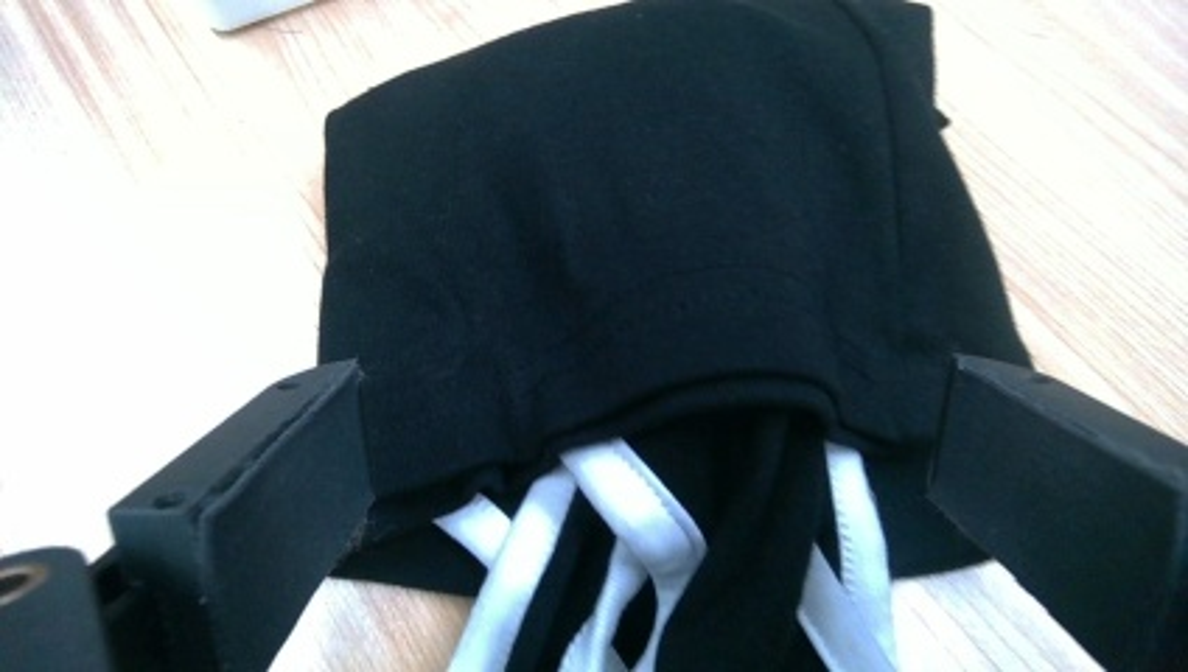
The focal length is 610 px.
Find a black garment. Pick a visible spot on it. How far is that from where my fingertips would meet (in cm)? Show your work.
Where the fingertips would meet: pixel (641, 371), depth ≈ 11.2 cm
Black garment: pixel (654, 231), depth ≈ 11.1 cm
Forward = object depth − fingertip depth = 11.1 − 11.2 = -0.1 cm
Right of the fingertips ≈ 0.2 cm
Down from the fingertips ≈ -2.6 cm
Distance = √(forward² + right² + down²) = √((-0.1)² + 0.2² + (-2.6)²) = 2.6 cm
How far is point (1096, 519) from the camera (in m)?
0.06
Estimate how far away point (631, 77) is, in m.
0.13
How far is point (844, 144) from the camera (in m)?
0.13
